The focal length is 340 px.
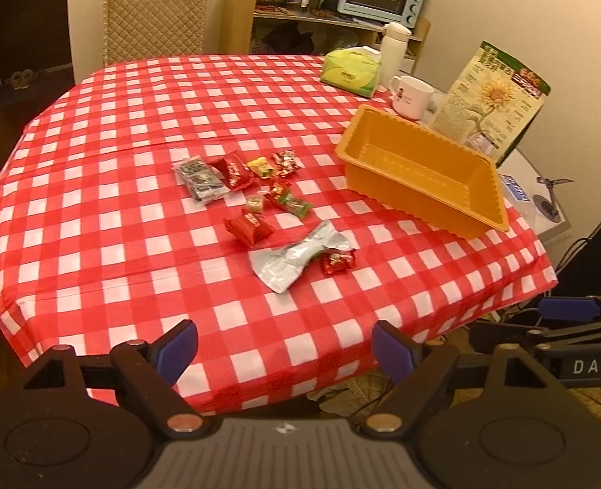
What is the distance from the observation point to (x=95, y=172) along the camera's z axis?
0.43 metres

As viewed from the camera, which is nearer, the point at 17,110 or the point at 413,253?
the point at 413,253

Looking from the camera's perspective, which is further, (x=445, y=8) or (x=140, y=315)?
(x=445, y=8)

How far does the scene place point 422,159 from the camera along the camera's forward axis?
1.975 feet

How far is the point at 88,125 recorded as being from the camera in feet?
1.67

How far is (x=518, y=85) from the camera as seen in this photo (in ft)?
1.79

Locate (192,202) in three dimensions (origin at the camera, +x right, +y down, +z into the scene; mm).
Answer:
(-142, -55, 432)

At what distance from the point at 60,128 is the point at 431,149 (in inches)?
27.51

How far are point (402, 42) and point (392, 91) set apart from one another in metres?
0.16

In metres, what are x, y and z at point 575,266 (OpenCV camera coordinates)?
(0.804, 0.065, 0.750)

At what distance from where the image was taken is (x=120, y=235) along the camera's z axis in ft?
1.22

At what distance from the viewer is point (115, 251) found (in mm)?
356

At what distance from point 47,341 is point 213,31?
1.61 metres

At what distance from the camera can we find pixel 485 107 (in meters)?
0.61

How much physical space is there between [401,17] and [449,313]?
1.58m

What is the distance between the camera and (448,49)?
1329 mm

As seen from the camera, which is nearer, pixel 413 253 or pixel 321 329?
pixel 321 329

